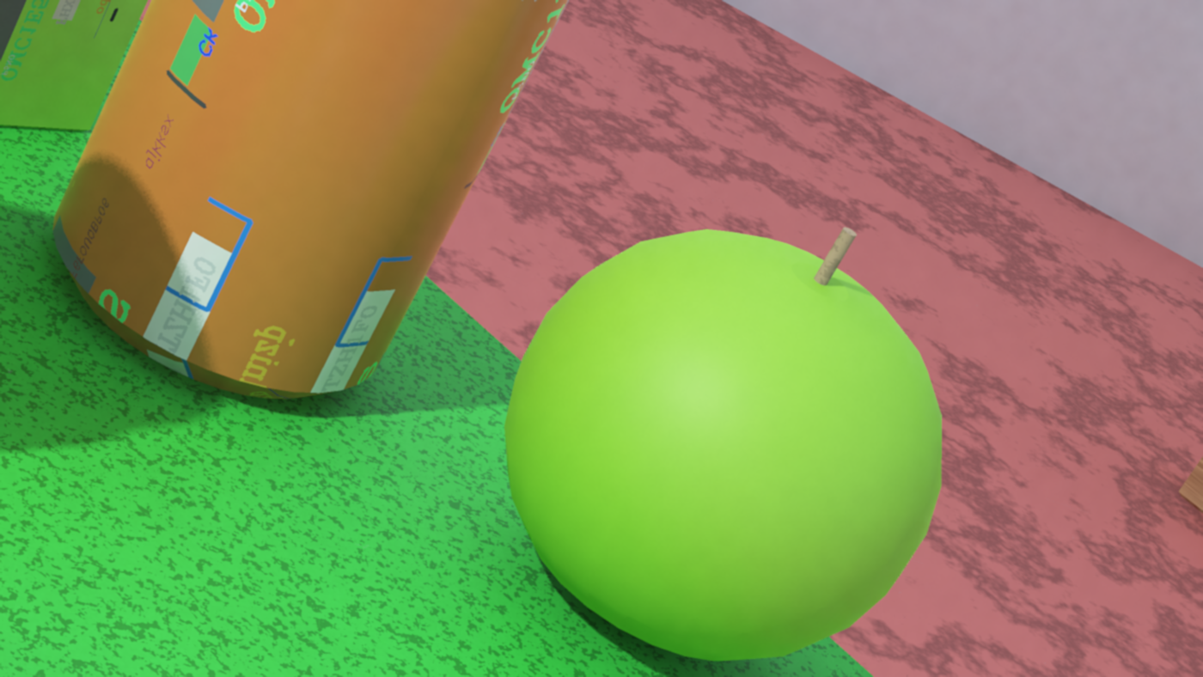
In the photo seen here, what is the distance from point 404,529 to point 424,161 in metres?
0.06

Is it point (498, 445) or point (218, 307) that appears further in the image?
point (498, 445)

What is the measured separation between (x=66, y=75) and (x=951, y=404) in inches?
88.72

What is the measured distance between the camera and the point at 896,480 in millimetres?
442

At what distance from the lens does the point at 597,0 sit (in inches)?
128.91

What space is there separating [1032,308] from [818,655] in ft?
8.61

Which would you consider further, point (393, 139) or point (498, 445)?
point (498, 445)

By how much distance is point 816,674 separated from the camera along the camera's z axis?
1.604 feet

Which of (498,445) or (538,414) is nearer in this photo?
(538,414)

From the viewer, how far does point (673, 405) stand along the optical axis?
43.2cm

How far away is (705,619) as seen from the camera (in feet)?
1.45

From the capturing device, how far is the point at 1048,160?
3.51 meters

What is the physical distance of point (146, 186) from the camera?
0.46 metres

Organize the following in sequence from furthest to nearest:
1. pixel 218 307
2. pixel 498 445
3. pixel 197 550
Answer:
pixel 498 445
pixel 218 307
pixel 197 550

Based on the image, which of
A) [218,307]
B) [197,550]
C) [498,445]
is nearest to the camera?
[197,550]

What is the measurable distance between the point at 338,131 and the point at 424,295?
0.10 meters

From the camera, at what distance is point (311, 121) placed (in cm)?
44.5

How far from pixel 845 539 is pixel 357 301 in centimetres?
9.5

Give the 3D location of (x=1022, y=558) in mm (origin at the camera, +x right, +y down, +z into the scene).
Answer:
(386, 202, 2491)

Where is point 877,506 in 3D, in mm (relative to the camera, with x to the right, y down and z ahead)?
(45, 27, 439)

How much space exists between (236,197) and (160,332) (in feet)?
0.10

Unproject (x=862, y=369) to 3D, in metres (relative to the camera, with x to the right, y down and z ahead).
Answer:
(0.042, 0.005, 0.441)

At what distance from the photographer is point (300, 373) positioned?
47.1 centimetres
